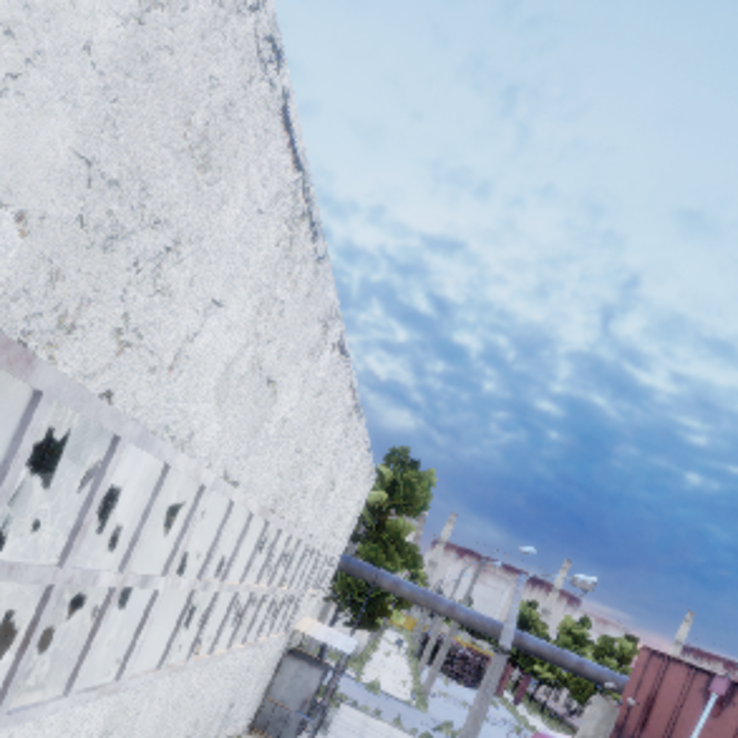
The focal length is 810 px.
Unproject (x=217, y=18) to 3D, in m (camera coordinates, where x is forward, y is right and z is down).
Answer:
(5.01, -0.92, -1.97)

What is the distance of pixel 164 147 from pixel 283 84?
1762 mm

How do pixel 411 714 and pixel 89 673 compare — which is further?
pixel 411 714

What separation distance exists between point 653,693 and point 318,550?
7.76 m

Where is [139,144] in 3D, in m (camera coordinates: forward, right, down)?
(4.57, -1.29, -1.20)

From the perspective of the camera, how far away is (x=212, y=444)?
306 inches

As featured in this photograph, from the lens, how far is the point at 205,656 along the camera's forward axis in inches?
445

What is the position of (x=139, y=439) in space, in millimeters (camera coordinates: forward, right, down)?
(6031, -1781, 557)

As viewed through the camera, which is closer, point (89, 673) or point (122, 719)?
point (122, 719)

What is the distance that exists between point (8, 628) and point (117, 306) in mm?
16772

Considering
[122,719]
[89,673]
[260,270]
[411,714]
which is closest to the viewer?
[260,270]

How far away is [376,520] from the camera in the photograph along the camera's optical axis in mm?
31050

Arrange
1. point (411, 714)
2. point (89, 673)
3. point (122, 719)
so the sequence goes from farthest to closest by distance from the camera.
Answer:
point (411, 714)
point (89, 673)
point (122, 719)

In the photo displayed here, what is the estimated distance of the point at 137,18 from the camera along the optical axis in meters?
4.17

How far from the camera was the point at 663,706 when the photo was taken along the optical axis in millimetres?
15504

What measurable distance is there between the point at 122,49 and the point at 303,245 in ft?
14.1

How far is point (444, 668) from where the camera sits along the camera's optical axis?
236 ft

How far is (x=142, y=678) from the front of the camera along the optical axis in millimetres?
8405

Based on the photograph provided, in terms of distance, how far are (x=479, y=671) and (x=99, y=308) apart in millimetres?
70750

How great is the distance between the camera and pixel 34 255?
3.89 meters

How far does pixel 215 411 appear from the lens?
24.6 ft

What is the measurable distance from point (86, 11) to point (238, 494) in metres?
6.62
